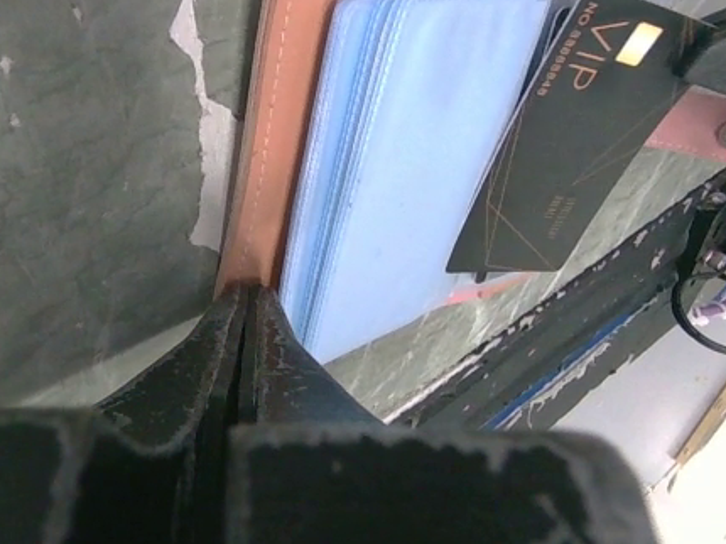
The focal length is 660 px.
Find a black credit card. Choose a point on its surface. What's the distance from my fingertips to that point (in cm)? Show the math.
Where the fingertips would meet: pixel (282, 304), depth ≈ 14.9 cm
Black credit card: pixel (606, 81), depth ≈ 17.3 cm
Forward = object depth - fingertip depth = 17.3 - 14.9 = 2.4 cm
Right of the fingertips ≈ 8.6 cm
Down from the fingertips ≈ -5.5 cm
Distance = √(forward² + right² + down²) = √(2.4² + 8.6² + (-5.5)²) = 10.5 cm
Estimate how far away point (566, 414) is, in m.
0.36
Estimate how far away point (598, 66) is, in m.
0.17
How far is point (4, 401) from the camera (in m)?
0.13
